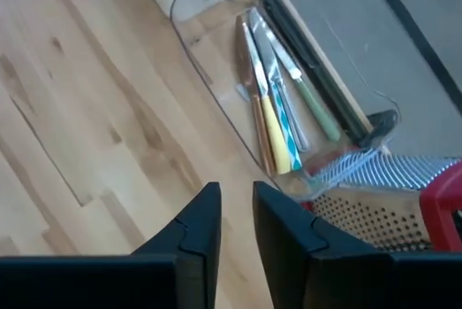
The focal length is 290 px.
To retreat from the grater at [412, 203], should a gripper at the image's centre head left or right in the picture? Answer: left
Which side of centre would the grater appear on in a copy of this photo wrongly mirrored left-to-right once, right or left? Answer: left
